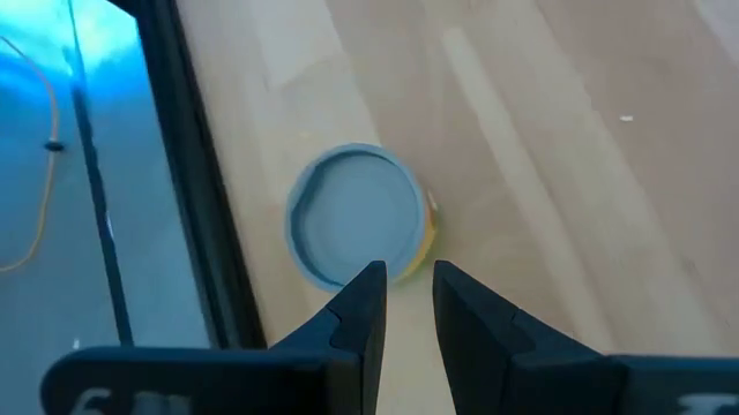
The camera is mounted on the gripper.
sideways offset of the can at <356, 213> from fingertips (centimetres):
left by 1.8
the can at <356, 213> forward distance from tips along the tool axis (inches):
2.2
